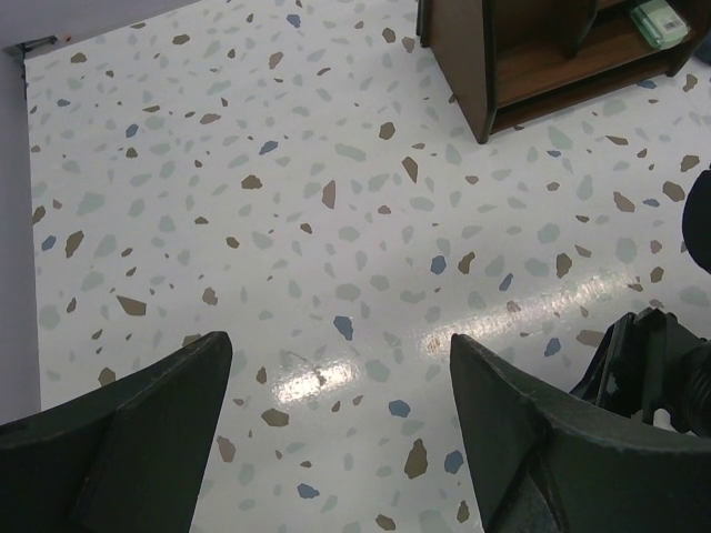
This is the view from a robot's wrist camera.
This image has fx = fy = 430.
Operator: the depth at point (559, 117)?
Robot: 38 centimetres
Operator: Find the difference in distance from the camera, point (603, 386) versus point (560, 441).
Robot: 13 centimetres
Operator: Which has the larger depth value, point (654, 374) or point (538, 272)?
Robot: point (538, 272)
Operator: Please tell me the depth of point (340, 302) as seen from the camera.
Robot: 35 centimetres
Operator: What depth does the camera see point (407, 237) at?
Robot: 36 centimetres
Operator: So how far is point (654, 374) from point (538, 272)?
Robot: 15 centimetres
